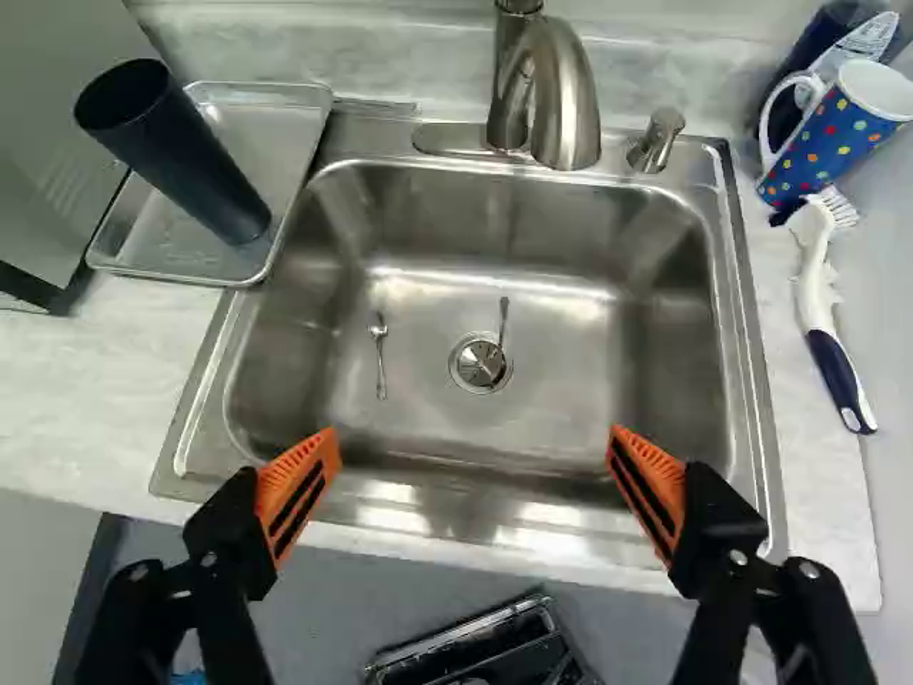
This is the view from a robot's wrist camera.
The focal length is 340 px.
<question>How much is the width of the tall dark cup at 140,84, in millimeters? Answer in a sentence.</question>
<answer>Width-wise, the tall dark cup at 140,84 comes in at 78 mm.</answer>
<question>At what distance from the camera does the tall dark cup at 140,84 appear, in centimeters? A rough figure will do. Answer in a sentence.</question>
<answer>The tall dark cup at 140,84 appears at a camera distance of 30 cm.</answer>
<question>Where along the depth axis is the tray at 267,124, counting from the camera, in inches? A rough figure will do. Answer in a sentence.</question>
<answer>The range from the camera to the tray at 267,124 is 19 in.</answer>
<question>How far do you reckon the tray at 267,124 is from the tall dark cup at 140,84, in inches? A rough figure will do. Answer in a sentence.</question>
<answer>The tray at 267,124 and the tall dark cup at 140,84 are 8 in apart.</answer>
